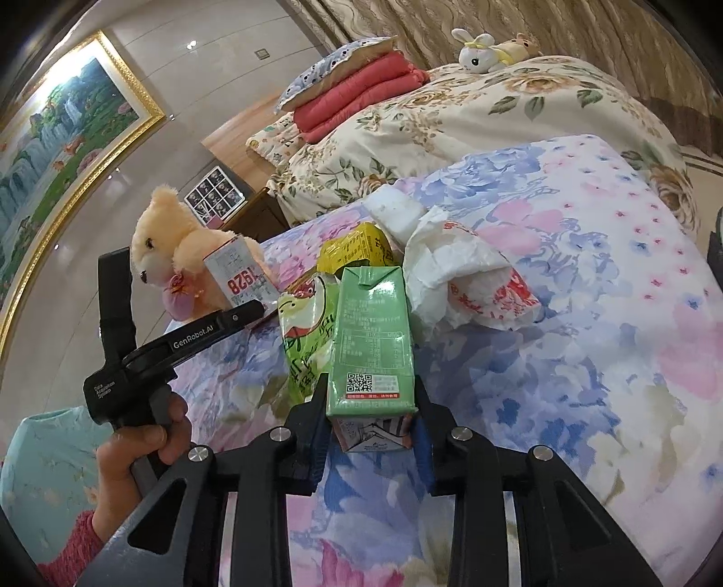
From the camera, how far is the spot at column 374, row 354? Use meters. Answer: Approximately 0.109 meters.
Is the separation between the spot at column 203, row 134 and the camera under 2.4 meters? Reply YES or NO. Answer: YES
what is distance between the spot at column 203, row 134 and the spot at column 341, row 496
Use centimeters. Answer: Approximately 170.2 centimeters.
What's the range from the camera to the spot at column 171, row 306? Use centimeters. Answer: Maybe 27.7 centimeters.
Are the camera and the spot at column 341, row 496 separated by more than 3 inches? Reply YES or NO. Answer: YES
